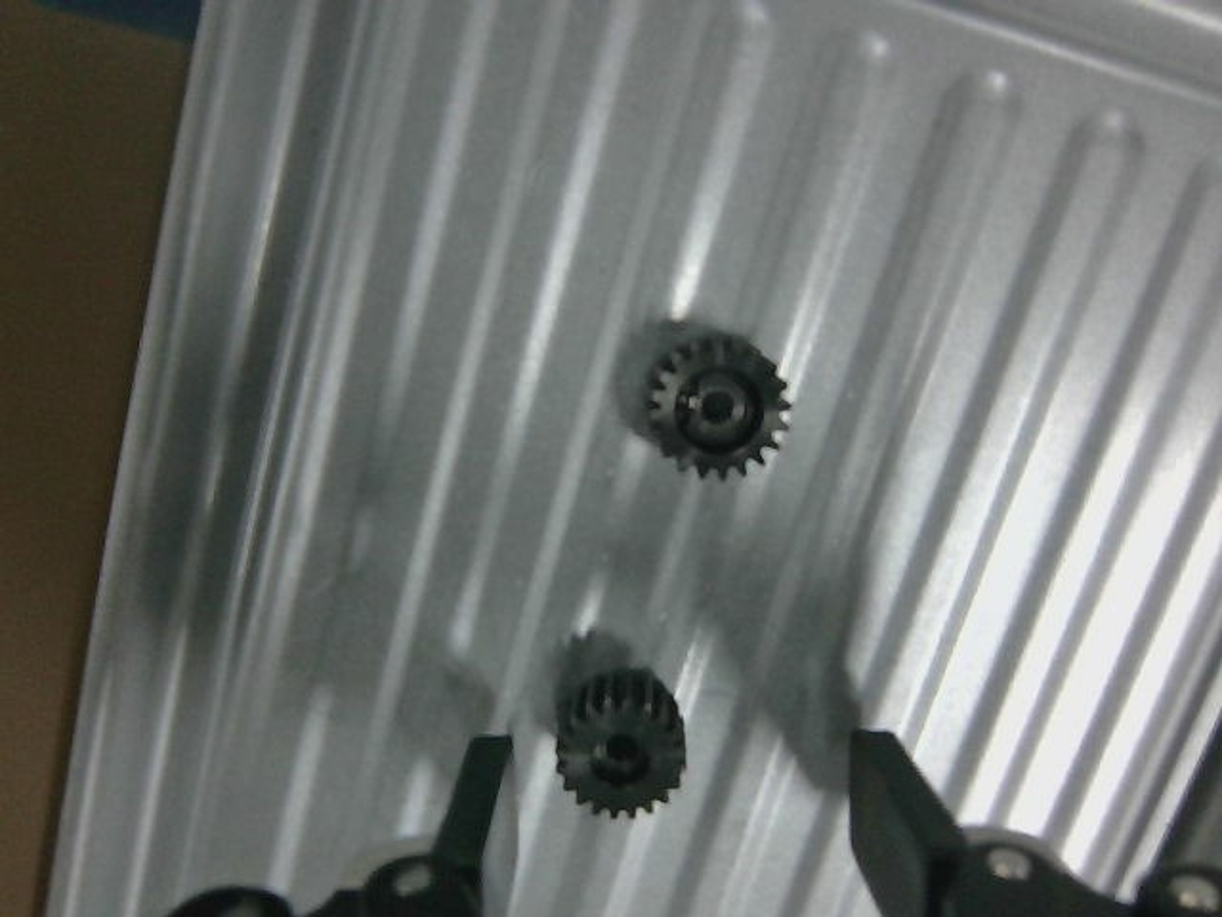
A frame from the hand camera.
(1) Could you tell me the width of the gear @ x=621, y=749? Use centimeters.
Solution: Just about 2.0 cm.
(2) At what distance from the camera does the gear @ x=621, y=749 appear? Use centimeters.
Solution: I'd say 14.3 cm.
